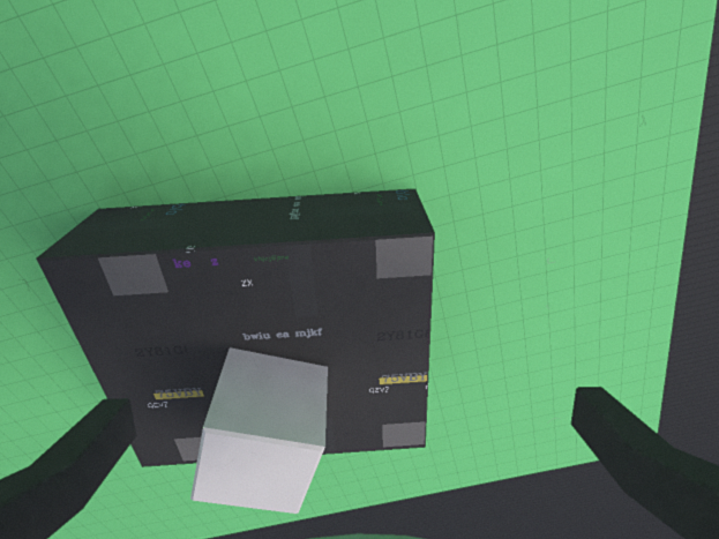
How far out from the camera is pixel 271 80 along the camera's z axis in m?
0.14

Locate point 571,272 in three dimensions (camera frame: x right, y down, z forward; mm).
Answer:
(92, 1, 183)

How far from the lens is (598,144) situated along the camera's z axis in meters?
0.15

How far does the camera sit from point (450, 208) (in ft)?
0.54

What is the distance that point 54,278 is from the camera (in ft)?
0.42

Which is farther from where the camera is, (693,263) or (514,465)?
(693,263)

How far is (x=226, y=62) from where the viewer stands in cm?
13.7

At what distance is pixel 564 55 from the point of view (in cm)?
13.9

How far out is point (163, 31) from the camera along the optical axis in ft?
0.43

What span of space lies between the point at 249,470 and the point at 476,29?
153mm

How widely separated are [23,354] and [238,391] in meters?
0.13

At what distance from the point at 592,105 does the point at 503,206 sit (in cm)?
4.5

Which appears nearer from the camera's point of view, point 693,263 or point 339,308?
point 339,308

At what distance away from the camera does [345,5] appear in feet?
0.43

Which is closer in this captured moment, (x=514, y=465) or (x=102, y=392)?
(x=102, y=392)

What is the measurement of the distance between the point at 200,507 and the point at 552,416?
0.705 ft

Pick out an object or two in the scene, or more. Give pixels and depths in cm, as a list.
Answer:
- box (256, 297): 13.6 cm
- cube (262, 433): 12.1 cm

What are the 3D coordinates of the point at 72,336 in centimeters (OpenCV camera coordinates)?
(-12.8, 3.0, 19.0)
